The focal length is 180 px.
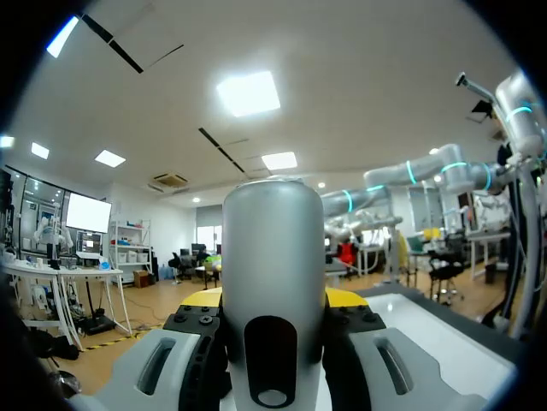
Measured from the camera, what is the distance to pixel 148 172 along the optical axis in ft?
10.411

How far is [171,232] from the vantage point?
16.384 ft

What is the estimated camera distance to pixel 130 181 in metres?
3.370

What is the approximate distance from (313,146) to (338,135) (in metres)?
0.508

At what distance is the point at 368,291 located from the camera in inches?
27.62

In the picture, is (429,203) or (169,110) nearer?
(169,110)

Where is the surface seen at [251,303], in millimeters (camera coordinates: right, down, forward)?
(-11, 40, 71)

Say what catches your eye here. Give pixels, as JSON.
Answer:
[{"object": "probe", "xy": [273, 256]}]

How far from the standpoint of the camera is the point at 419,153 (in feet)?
9.705

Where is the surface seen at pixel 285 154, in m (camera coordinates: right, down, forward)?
(0.132, -1.061, 3.243)

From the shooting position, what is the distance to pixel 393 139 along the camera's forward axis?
8.492 feet

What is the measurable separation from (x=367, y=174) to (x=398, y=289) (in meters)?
0.547

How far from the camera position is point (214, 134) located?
2.435 m

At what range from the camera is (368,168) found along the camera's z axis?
12.648 ft

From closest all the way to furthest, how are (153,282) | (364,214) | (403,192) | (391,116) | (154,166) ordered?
1. (364,214)
2. (391,116)
3. (154,166)
4. (153,282)
5. (403,192)

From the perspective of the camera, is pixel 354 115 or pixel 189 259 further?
pixel 189 259

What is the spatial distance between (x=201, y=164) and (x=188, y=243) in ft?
11.237

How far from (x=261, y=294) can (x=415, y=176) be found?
0.783 m
